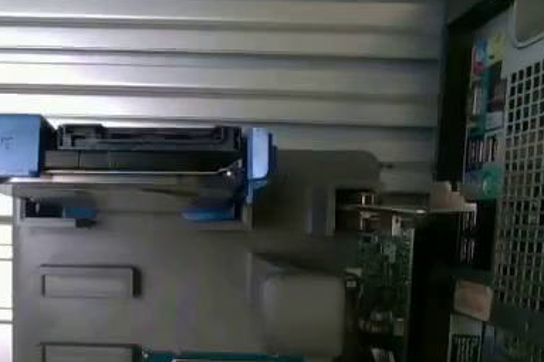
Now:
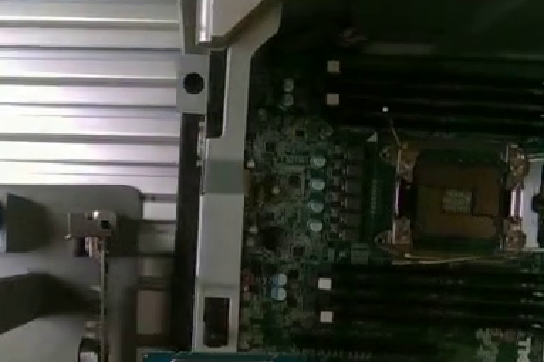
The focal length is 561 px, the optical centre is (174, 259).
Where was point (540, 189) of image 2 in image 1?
out of view
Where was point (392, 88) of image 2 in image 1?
out of view
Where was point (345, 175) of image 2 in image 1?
out of view
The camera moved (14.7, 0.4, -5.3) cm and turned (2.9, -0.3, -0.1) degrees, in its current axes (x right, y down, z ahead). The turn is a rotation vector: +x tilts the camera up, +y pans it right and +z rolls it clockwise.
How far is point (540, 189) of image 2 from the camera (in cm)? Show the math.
Match in image 1: out of view, so can't triangulate
Estimated depth ≈ 35.2 cm
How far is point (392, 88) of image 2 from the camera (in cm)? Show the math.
Match in image 1: out of view, so can't triangulate
Estimated depth ≈ 35.9 cm
